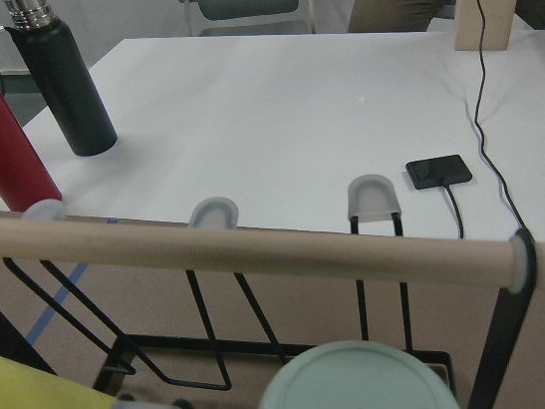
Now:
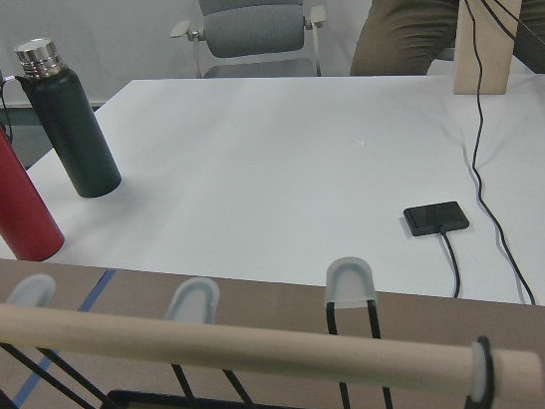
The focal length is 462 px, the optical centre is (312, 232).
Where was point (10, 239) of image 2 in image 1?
[5, 193]
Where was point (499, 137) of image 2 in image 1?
[502, 92]
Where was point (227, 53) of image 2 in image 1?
[219, 15]
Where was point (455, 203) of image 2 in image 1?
[458, 156]
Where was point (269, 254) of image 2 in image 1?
[271, 209]
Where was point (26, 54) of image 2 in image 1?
[15, 3]
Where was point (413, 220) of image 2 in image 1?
[416, 174]
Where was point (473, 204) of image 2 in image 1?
[476, 157]
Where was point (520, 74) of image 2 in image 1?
[522, 30]
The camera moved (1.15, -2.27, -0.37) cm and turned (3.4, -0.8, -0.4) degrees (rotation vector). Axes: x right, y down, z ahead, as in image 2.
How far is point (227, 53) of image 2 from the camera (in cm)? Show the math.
Match in image 1: (219, 15)
Lens distortion: small
With the camera's turn undone = (219, 15) rotated by (-3.4, 0.8, 0.4) degrees = (229, 48)
Disparity in y = 48 - 53 = -5 px, too small to triangulate
Depth by eye ~ 192.9 cm
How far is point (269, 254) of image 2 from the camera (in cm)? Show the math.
Match in image 1: (271, 209)
Lens distortion: small
With the camera's turn undone = (271, 209) rotated by (-3.4, 0.8, 0.4) degrees = (278, 236)
Disparity in y = 236 - 254 = -18 px
Pixels from centre = 236 - 232 = 4 px
Depth = (focal length * move down - pixels from centre * move ahead) / disparity = (462 * (-2.27) - 4 * (-0.37)) / (-18) = (-1048.74 - (-1.48)) / (-18) = -1047.26 / (-18) = 58.2 cm
